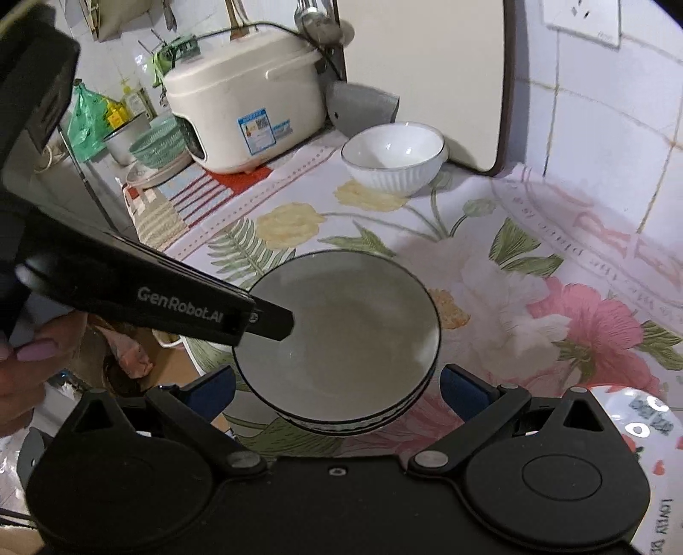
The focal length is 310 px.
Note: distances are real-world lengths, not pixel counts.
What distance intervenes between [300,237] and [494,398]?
29.5 cm

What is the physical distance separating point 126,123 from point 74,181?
2.812 ft

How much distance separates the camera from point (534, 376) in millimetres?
201

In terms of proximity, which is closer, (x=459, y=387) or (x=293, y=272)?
(x=459, y=387)

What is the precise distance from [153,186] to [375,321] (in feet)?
2.07

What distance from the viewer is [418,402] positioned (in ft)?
0.70

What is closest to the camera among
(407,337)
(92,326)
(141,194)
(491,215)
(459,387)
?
(459,387)

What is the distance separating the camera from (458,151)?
358 mm

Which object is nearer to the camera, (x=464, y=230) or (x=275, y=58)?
(x=464, y=230)

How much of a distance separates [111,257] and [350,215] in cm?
31.0

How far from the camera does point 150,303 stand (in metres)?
0.08

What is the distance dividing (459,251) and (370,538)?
28.7cm

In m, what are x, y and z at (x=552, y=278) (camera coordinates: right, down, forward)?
(0.200, -0.017, 0.246)

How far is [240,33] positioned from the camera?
0.53 meters

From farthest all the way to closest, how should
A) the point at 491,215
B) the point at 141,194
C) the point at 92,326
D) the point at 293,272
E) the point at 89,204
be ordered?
the point at 89,204
the point at 92,326
the point at 141,194
the point at 491,215
the point at 293,272

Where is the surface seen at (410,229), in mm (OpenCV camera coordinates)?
(77, -70, 322)

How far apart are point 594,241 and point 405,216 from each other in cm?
22.0

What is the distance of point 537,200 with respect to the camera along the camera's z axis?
1.004 feet

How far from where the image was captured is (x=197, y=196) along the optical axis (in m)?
0.49

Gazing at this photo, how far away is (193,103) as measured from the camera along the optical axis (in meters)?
0.37

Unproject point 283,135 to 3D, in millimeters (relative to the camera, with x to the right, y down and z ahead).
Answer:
(-84, -258, 459)

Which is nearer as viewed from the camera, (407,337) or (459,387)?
(459,387)

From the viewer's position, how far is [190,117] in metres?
0.39
